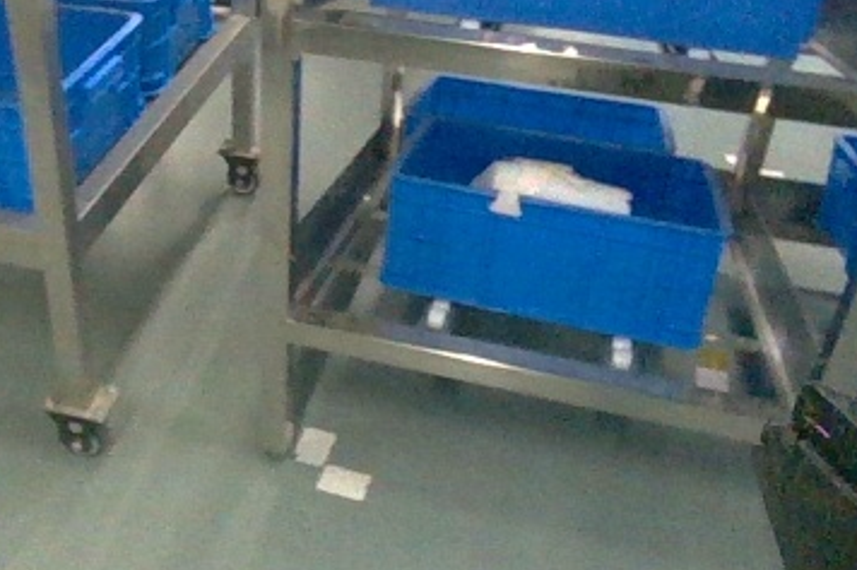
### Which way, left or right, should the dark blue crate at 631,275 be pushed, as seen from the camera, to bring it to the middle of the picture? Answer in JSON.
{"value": "left"}

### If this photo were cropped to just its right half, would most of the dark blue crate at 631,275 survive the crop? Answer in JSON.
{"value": "yes"}

